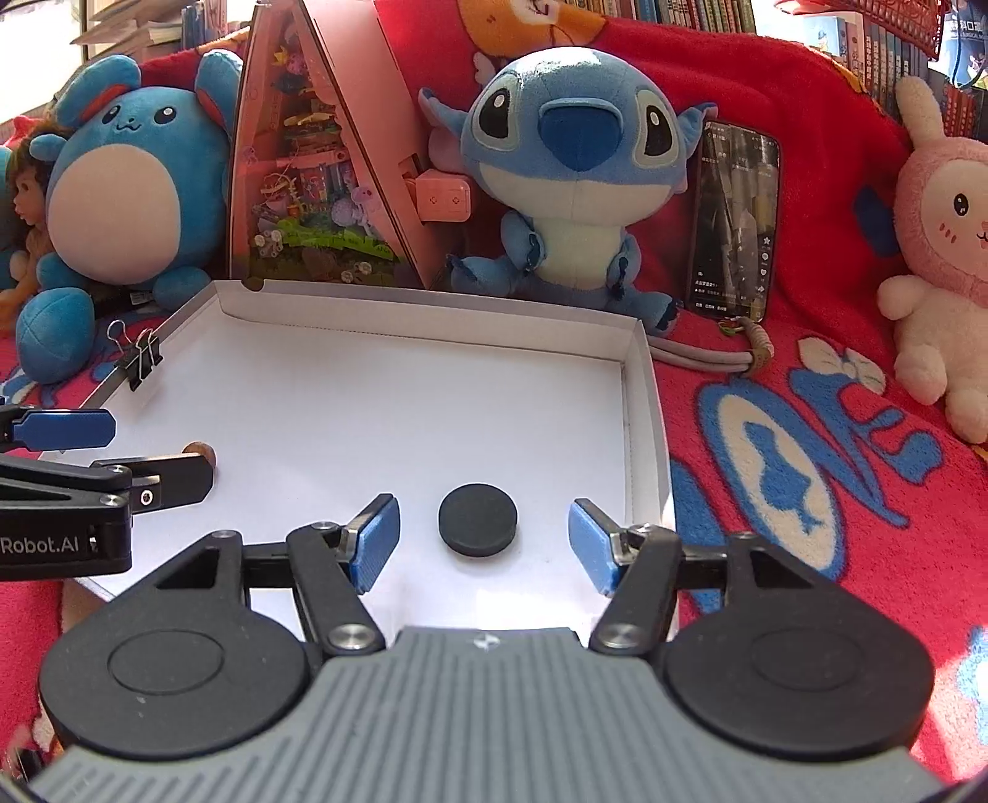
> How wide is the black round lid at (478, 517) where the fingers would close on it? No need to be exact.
32 mm
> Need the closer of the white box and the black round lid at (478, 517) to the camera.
the black round lid
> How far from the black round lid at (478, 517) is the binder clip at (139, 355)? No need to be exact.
224 mm
